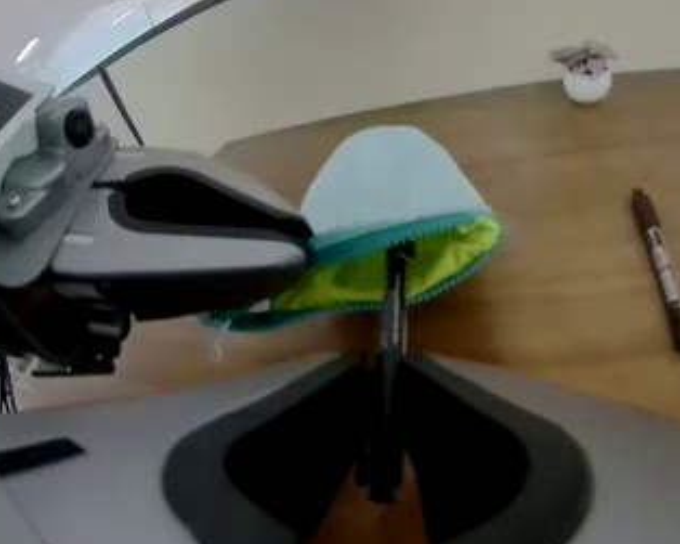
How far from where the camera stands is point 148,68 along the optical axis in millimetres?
569

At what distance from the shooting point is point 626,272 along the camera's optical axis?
17.0 cm

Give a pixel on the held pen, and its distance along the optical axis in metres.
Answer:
[390,319], 0.132 metres

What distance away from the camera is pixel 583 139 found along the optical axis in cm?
26.9

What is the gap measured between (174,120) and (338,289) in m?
0.697

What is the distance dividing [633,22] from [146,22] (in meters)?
5.600

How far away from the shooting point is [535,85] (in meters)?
0.383

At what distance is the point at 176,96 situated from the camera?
0.604 meters

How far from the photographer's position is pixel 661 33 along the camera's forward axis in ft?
0.849

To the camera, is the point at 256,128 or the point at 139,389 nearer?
the point at 139,389

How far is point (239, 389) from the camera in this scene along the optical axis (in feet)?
0.295

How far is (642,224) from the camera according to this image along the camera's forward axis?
17.9cm

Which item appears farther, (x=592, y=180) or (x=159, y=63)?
(x=159, y=63)

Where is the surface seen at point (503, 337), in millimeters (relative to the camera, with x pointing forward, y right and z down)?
(185, 96, 43)

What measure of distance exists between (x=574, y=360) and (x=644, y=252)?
0.331 ft

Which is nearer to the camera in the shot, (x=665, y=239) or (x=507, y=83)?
(x=665, y=239)

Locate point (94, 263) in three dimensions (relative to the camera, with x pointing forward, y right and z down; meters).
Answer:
(0.110, -0.090, 0.001)

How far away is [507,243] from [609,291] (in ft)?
0.266
